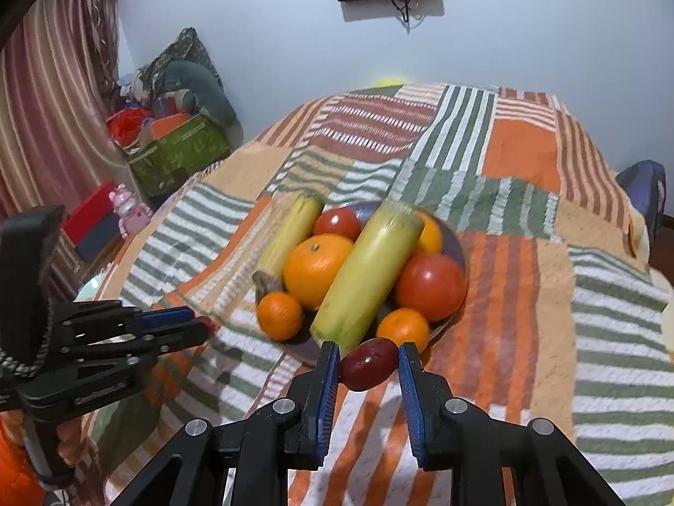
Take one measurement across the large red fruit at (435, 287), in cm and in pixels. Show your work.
Physical span ≈ 4.7 cm
Edge pixels: (402, 270), (462, 301)
Apparent span = √((462 - 402)² + (301 - 270)²) = 68 px
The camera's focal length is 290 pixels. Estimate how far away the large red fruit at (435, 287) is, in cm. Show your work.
Distance = focal length · physical span / apparent span = 290 · 4.7 / 68 = 20.0 cm
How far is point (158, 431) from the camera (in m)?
0.169
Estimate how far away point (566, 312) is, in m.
0.192
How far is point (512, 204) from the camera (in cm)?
31.4
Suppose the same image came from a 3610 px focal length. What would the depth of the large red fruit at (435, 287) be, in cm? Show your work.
Distance = focal length · physical span / apparent span = 3610 · 4.7 / 68 = 249.5 cm
